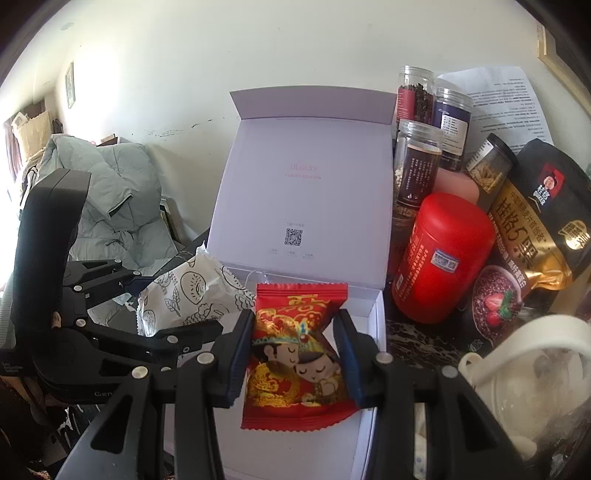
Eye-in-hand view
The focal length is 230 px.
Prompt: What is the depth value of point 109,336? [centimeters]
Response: 9.0 cm or so.

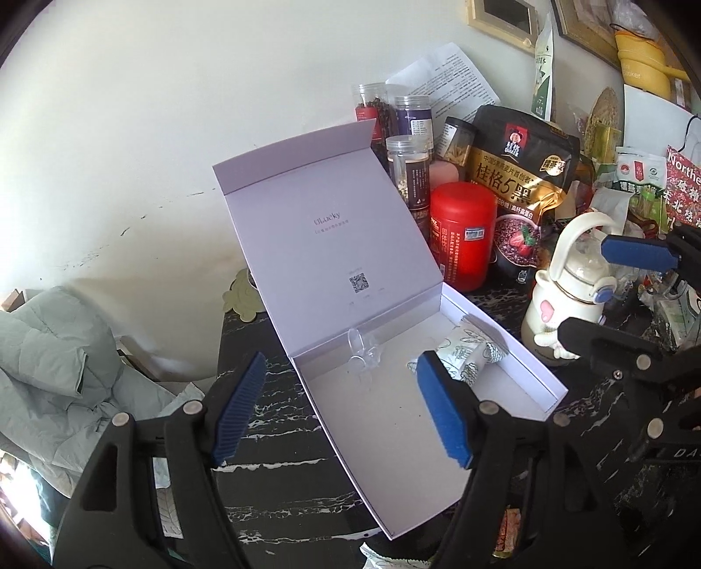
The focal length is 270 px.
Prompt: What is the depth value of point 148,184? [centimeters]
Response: 40.2 cm or so.

